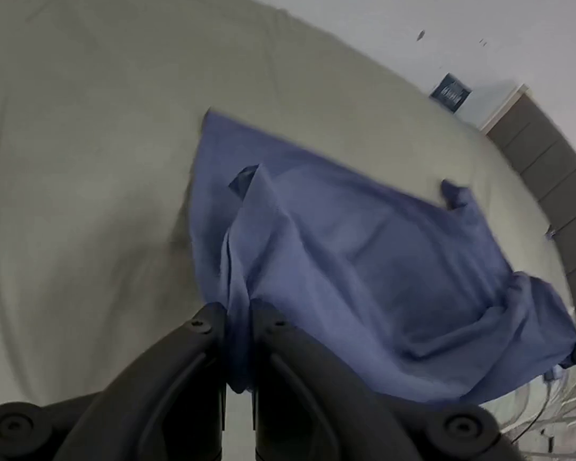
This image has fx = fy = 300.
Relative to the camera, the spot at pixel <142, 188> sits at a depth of 0.25 m.
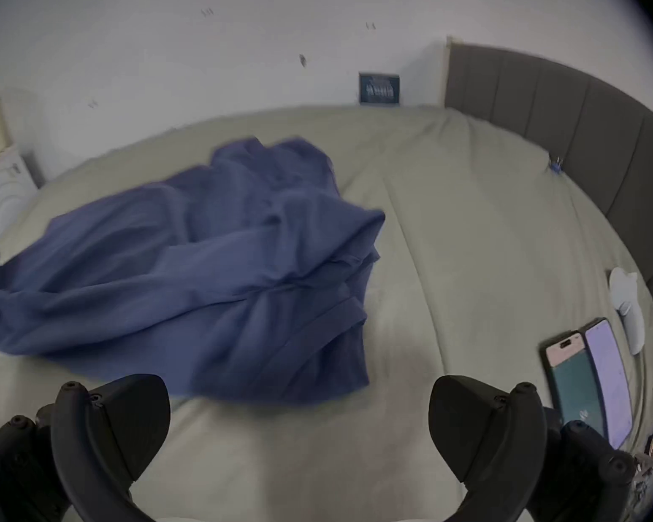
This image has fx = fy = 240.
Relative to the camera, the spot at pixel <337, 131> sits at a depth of 0.51 m.
